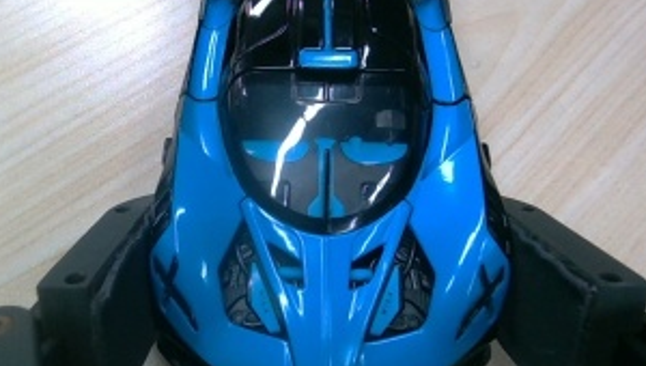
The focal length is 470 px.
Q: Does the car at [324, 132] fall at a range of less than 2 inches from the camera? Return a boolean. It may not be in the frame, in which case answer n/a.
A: false
